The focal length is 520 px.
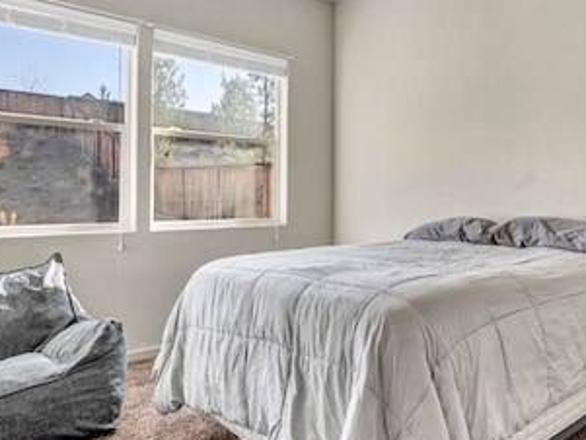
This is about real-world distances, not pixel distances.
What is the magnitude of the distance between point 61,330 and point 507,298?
6.86 ft

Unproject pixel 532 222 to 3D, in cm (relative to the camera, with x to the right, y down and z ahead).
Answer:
(131, 1, 269)

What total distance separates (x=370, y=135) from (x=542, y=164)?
149cm

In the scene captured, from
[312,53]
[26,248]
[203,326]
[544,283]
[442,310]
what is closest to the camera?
[442,310]

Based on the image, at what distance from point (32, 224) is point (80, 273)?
0.39 m

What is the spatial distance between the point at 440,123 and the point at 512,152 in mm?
613

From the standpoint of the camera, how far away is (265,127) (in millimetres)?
4153

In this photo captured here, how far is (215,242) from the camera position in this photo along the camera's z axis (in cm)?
387

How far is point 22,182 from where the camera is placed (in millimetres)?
3200

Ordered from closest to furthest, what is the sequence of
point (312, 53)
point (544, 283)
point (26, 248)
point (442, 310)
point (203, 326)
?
1. point (442, 310)
2. point (544, 283)
3. point (203, 326)
4. point (26, 248)
5. point (312, 53)

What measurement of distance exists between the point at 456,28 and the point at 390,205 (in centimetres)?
137

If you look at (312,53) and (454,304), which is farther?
(312,53)

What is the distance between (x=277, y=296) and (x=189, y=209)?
6.83 ft

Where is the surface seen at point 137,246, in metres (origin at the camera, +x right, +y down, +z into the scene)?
(-0.98, 0.16, 3.55)

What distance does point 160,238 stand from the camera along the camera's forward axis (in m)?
3.64

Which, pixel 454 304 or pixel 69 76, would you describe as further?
pixel 69 76

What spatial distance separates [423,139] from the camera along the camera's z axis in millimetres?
3669

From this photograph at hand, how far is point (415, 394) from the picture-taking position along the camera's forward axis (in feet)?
4.49

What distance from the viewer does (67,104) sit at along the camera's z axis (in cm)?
331

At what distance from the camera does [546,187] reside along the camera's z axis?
2.90m

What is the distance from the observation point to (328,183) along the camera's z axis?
4.46m

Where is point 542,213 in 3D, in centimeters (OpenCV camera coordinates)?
(148, -4, 292)

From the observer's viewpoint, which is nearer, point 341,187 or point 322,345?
point 322,345
